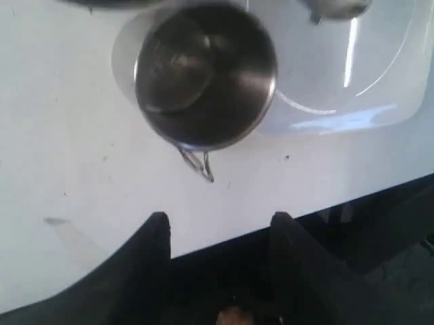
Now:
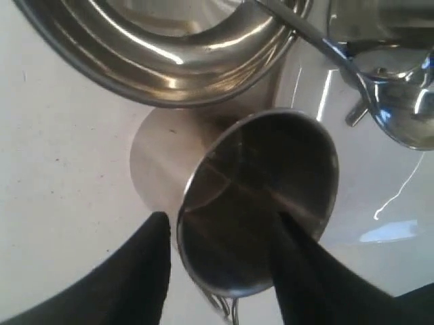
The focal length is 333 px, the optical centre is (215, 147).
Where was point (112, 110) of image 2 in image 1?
[88, 24]
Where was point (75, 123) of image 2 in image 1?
[60, 39]
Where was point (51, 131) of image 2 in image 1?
[42, 47]
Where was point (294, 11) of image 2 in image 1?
out of view
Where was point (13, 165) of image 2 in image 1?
[20, 78]
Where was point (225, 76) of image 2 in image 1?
out of view
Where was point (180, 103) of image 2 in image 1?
out of view
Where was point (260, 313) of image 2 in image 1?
[256, 197]
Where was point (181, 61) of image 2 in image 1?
out of view
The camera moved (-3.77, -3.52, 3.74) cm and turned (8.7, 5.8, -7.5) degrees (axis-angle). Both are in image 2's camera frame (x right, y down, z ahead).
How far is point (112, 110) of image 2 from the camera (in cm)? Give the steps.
Same point in image 1: (88, 24)
Lens distortion: small
With the camera's turn undone = (88, 24) rotated by (-8.7, -5.8, 7.5) degrees = (69, 58)
Disparity in y = 58 - 110 = -52 px
Pixels from centre = 58 - 147 = -89 px
Depth = (focal length * move down - pixels from centre * move ahead) / disparity = (333 * (-3.52) - (-89) * 3.74) / (-52) = (-1172.16 - (-332.86)) / (-52) = -839.3 / (-52) = 16.1 cm
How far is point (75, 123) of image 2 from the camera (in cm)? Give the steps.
Same point in image 1: (60, 39)
Lens distortion: small
With the camera's turn undone = (60, 39) rotated by (-8.7, -5.8, 7.5) degrees = (37, 67)
Disparity in y = 67 - 123 = -56 px
Pixels from centre = 67 - 147 = -80 px
Depth = (focal length * move down - pixels from centre * move ahead) / disparity = (333 * (-3.52) - (-80) * 3.74) / (-56) = (-1172.16 - (-299.2)) / (-56) = -872.96 / (-56) = 15.6 cm
